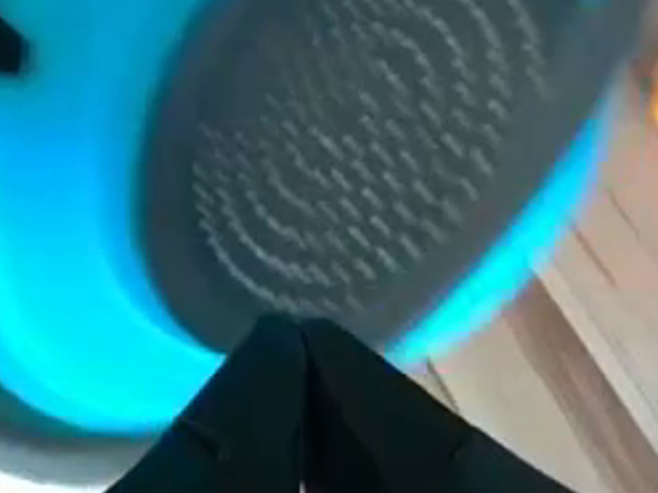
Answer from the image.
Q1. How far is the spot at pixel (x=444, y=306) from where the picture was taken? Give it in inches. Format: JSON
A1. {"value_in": 5.2}

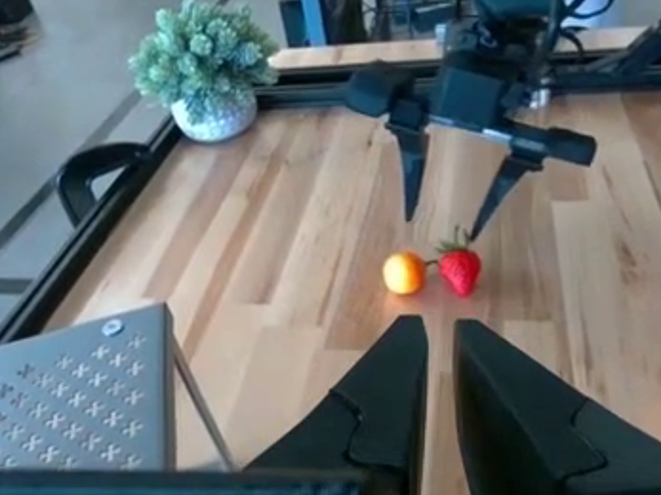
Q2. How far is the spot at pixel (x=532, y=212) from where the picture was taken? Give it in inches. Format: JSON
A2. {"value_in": 20.6}

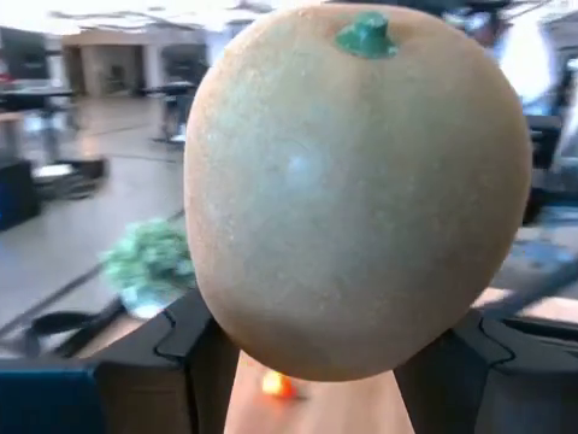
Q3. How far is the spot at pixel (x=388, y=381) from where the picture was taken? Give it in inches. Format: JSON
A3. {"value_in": 19.2}

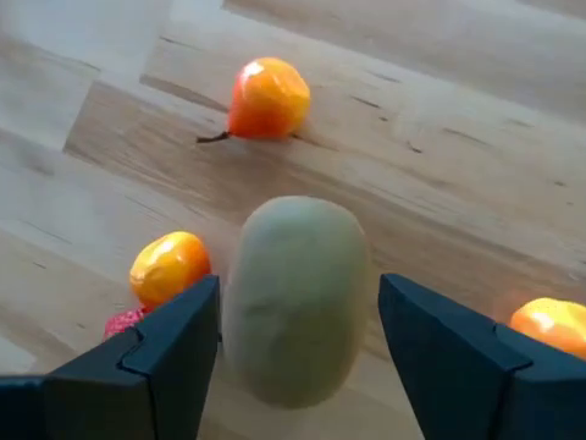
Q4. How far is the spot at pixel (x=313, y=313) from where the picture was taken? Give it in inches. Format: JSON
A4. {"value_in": 4.5}

